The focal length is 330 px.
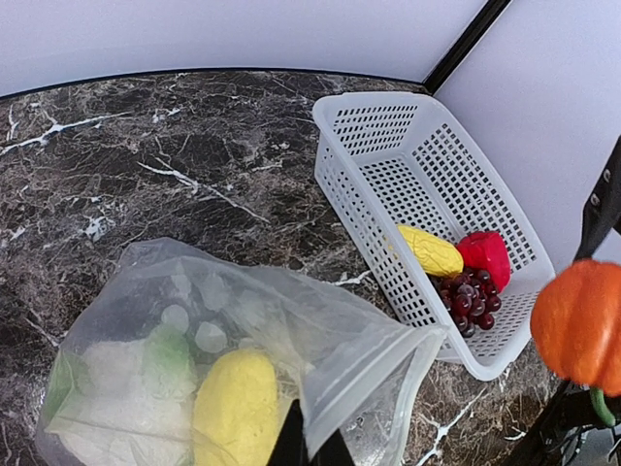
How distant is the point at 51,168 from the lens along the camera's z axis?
304 mm

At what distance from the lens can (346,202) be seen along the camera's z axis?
375 millimetres

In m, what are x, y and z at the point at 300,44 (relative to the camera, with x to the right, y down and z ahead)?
(-0.003, -0.338, 0.527)

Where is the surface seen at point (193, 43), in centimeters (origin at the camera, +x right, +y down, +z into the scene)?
(-16.9, -29.7, 44.1)

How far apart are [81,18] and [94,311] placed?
14.97 inches

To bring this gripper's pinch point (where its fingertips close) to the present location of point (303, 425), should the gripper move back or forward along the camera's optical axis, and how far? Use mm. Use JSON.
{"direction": "back", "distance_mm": 17}

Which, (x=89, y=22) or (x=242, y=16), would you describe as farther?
(x=242, y=16)

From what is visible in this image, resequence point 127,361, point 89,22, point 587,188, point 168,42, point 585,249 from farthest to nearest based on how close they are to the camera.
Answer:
point 587,188
point 168,42
point 89,22
point 127,361
point 585,249

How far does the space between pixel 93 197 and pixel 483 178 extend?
51.0cm

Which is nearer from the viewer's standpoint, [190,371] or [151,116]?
[190,371]

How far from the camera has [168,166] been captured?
0.36 m

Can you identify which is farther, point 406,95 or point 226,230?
point 406,95

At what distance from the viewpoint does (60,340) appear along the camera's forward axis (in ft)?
0.78

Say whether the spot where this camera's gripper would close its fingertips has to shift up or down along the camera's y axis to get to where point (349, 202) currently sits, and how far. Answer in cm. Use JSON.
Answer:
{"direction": "up", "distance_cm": 9.0}

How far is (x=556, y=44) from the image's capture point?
1.542ft

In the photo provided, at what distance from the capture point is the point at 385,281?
361 millimetres

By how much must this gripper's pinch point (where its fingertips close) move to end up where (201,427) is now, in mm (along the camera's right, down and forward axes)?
(-73, 81, 107)

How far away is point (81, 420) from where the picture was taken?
0.568ft

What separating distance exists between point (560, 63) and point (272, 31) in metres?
0.58

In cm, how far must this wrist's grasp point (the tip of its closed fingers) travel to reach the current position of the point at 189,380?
16.7

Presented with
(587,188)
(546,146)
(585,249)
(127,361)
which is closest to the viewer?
(585,249)

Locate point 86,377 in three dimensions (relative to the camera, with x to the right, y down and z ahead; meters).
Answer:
(-0.160, 0.106, 0.195)

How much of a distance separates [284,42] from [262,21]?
66 millimetres

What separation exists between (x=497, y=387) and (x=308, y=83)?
1.872 ft

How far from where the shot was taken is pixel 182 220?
0.34m

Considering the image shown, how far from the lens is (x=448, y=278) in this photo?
0.39m

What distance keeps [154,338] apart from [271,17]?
484mm
